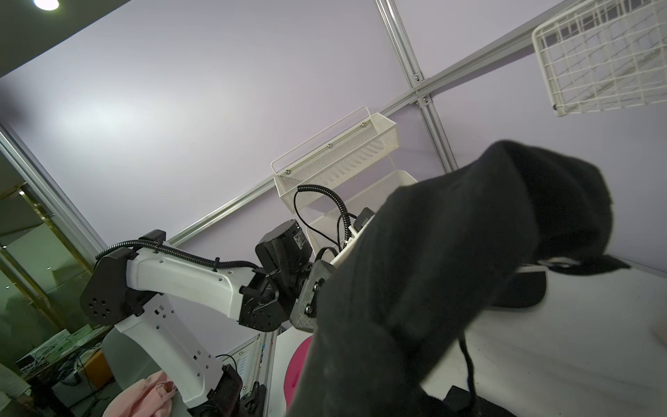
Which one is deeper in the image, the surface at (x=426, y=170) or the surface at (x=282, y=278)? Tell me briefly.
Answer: The surface at (x=426, y=170) is the farther one.
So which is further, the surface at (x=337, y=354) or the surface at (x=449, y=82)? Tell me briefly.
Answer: That's the surface at (x=449, y=82).
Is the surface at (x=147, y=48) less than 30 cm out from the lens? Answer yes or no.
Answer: No
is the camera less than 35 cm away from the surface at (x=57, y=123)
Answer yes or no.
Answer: No
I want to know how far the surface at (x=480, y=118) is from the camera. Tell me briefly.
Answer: Around 55.7 cm.
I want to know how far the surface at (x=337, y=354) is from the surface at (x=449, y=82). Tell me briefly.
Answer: Looks like 64.1 cm.
